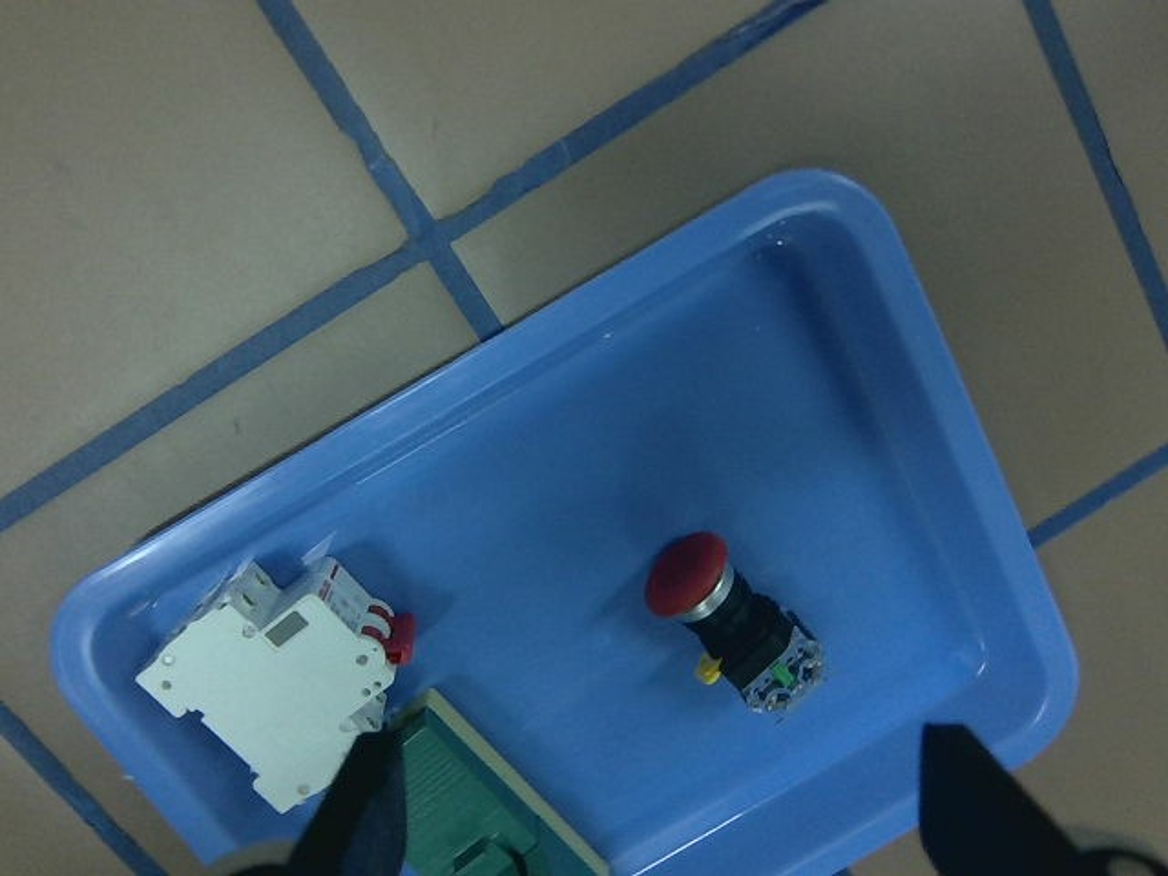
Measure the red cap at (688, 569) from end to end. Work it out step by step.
Physical size ~ 3.5 cm
Endpoints: (650, 608), (720, 538)
Size in the image = sqrt((720 - 650)**2 + (608 - 538)**2) = 99 px
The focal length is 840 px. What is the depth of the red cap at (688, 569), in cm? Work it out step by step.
Distance = focal length * physical size / size in the image = 840 * 3.5 / 99 = 29.7 cm
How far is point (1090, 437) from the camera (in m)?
0.327
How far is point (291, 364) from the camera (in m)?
0.274
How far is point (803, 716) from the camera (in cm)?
34.7
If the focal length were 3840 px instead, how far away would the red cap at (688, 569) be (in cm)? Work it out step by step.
Distance = focal length * physical size / size in the image = 3840 * 3.5 / 99 = 135.8 cm
